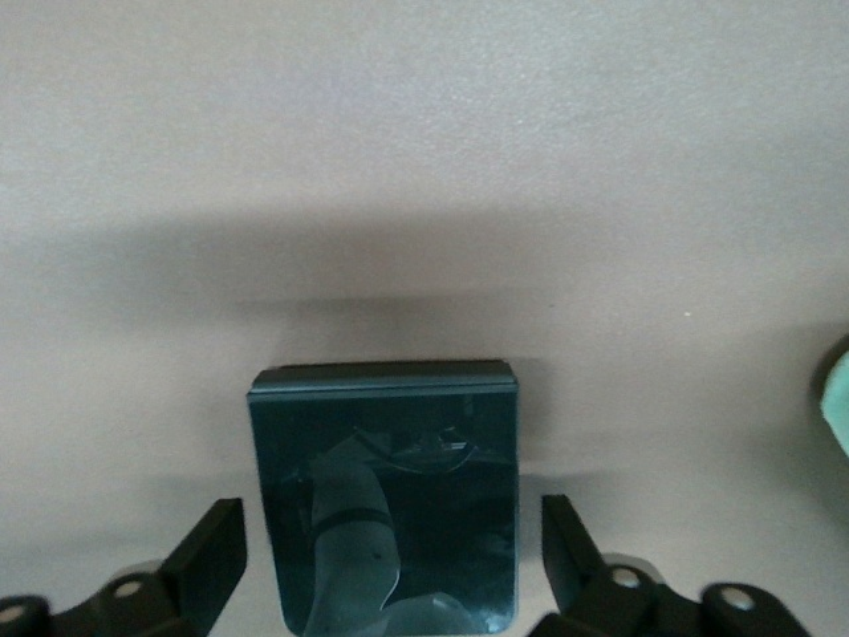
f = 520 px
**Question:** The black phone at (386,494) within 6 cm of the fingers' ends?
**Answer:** yes

